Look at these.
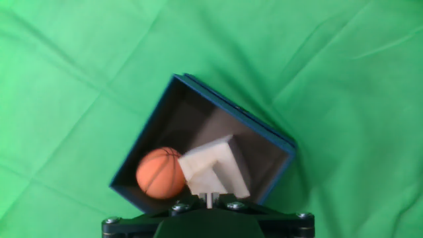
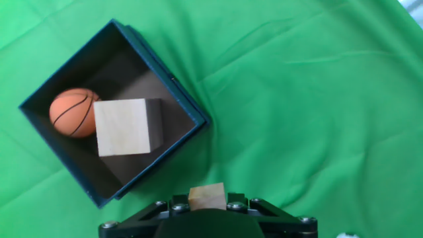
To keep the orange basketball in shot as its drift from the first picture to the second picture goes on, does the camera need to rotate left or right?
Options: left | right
left
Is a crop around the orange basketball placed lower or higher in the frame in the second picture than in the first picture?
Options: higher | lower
higher
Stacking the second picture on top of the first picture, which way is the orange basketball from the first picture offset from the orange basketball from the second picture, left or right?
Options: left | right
right
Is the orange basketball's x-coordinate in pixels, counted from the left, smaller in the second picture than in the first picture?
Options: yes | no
yes
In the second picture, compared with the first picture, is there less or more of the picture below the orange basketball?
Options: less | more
more
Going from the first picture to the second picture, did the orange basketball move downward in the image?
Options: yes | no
no
